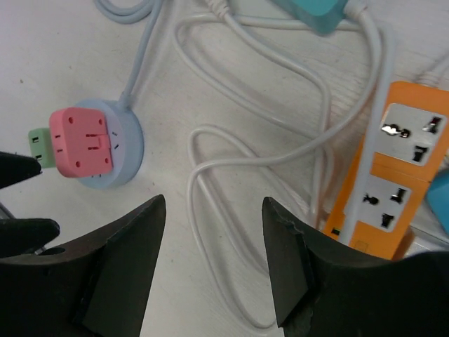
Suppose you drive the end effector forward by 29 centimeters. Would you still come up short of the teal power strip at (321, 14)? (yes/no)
No.
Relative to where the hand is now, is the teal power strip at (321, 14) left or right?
Right.
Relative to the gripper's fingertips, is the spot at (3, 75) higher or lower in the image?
Higher.
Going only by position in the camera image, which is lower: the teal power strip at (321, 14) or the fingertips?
The fingertips.
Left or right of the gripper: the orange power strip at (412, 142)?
Right.
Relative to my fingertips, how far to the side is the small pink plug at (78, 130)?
Left by 12.9 centimeters.
